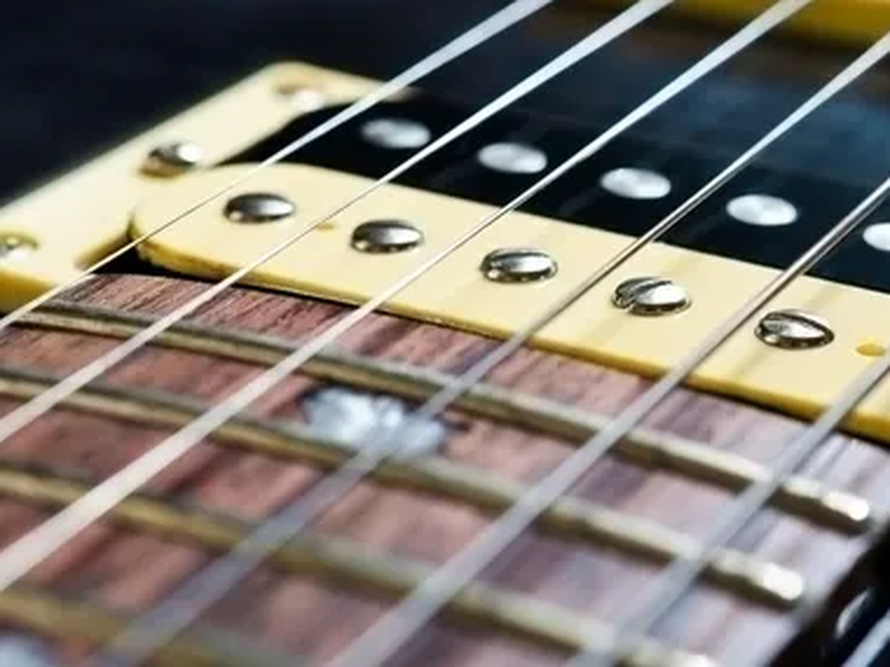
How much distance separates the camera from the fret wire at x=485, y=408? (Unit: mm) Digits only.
244
